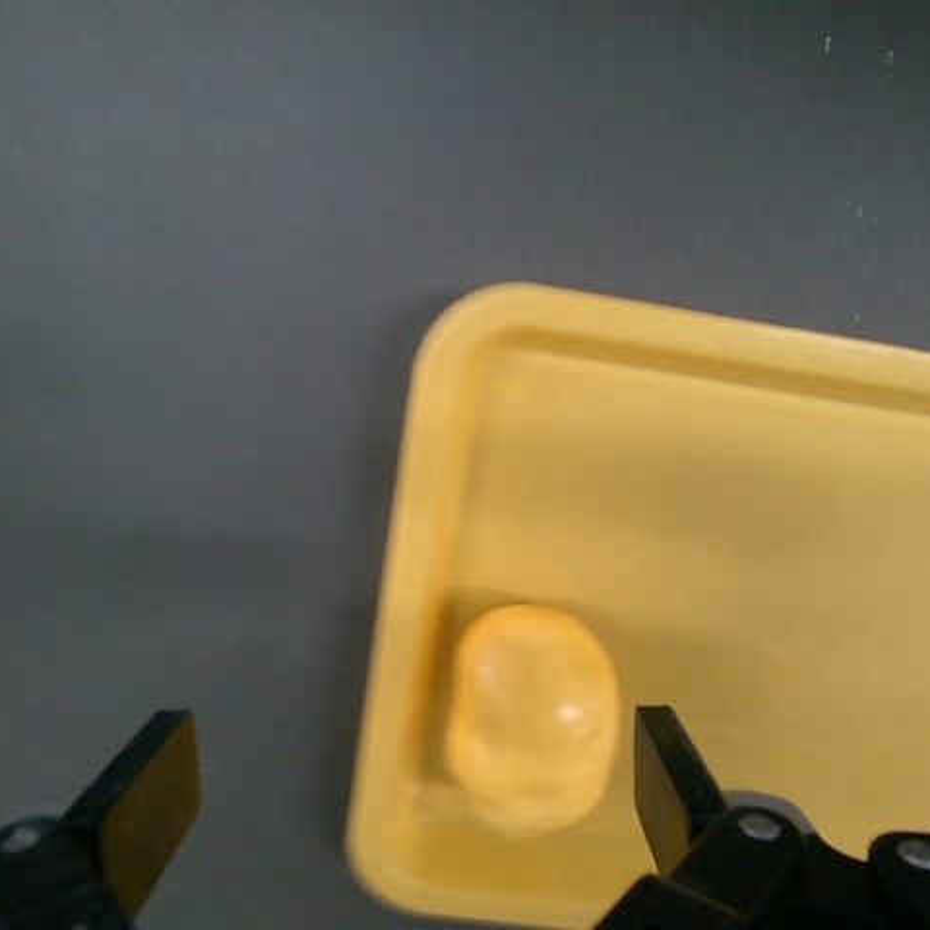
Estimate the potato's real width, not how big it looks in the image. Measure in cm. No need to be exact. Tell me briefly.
Around 7 cm across.

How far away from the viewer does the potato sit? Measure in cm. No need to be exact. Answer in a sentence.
It's roughly 27 cm from the lens.

